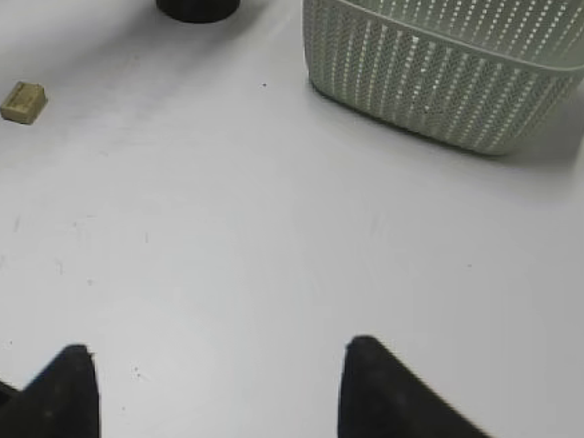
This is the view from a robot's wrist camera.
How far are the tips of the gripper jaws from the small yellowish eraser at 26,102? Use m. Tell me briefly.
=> 0.413 m.
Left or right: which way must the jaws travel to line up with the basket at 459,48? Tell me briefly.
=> From what I can see, right.
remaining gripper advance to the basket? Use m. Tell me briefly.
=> 0.330 m in the pointing direction.
